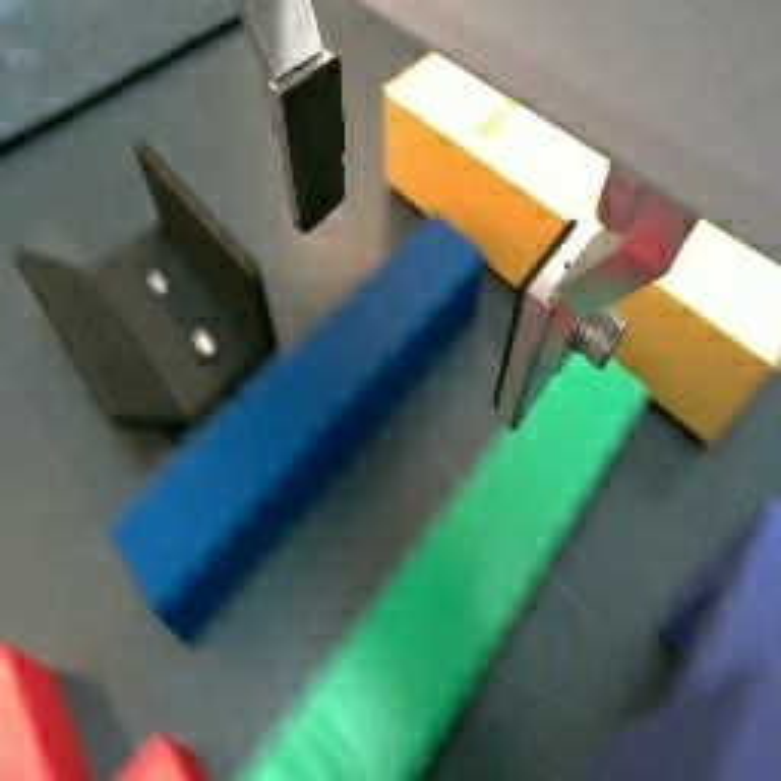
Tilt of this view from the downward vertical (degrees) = 35 deg
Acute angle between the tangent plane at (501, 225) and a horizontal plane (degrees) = 89 deg
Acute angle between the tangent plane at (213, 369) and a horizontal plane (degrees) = 2 deg
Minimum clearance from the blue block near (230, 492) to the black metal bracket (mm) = 29 mm
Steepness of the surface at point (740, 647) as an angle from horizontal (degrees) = 5 deg
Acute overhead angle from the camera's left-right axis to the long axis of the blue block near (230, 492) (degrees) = 46 deg
